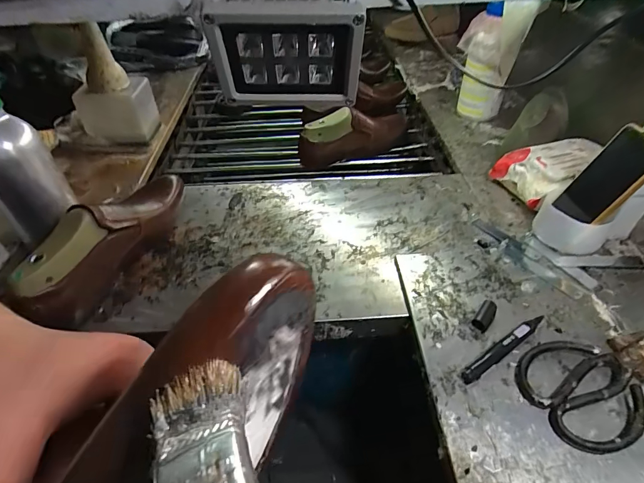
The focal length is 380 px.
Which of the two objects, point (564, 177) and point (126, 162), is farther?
point (126, 162)

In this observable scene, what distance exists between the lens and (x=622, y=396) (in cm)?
37.4

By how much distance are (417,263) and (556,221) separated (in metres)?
0.207

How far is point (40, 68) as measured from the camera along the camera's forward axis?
1668 mm

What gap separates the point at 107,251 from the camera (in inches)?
18.81

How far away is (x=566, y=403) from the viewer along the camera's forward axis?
359 millimetres

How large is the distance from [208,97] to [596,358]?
103.5cm

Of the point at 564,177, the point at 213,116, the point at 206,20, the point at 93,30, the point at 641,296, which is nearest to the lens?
the point at 206,20

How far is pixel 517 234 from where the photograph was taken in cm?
55.4

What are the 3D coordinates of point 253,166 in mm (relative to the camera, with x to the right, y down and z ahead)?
(-157, -173, 862)

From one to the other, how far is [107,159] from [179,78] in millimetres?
468

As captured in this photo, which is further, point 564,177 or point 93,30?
point 93,30

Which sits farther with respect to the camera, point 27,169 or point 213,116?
point 213,116

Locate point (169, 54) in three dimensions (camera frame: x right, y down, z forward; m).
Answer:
(-0.462, -0.565, 1.141)

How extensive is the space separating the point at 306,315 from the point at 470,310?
0.357 m

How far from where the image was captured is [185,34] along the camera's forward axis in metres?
1.174

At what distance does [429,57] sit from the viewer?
1.135 meters

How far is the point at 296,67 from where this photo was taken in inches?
12.24

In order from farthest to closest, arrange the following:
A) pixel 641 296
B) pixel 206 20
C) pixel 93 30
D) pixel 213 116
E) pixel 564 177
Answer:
pixel 213 116 > pixel 93 30 > pixel 564 177 > pixel 641 296 > pixel 206 20

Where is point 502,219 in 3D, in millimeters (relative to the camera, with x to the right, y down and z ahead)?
(280, -33, 584)

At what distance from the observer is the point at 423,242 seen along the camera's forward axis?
54.7 cm

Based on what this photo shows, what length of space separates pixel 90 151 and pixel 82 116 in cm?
6.9

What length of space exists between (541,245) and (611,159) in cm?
13.6
